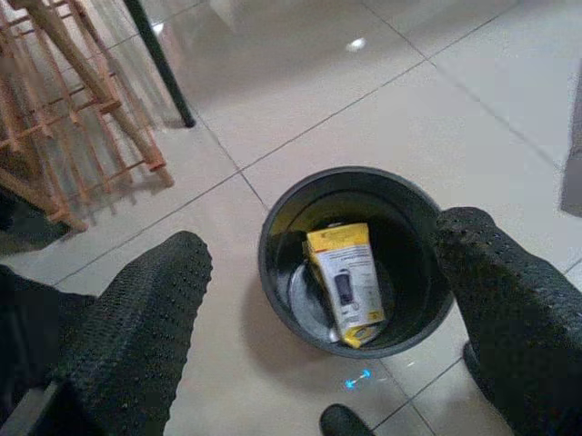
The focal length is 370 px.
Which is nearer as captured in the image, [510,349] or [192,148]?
[510,349]

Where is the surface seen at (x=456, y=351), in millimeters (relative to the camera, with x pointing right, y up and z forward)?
(270, -218, 613)

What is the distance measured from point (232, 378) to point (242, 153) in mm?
433

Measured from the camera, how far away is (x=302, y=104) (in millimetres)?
810

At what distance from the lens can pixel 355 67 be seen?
0.839m

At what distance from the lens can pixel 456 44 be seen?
848mm

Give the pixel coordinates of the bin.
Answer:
(414, 273)

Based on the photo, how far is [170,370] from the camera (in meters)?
0.075

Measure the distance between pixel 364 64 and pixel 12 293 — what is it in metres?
0.786

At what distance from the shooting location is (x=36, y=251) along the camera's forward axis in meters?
0.700

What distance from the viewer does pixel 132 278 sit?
73 millimetres

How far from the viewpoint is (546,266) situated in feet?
0.225

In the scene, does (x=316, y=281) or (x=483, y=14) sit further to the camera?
(x=483, y=14)

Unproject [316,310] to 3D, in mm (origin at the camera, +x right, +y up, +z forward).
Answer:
(37, -151, 627)

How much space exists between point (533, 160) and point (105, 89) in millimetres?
798

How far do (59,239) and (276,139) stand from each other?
47.3 centimetres

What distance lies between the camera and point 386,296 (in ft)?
2.026

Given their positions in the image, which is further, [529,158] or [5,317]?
[529,158]
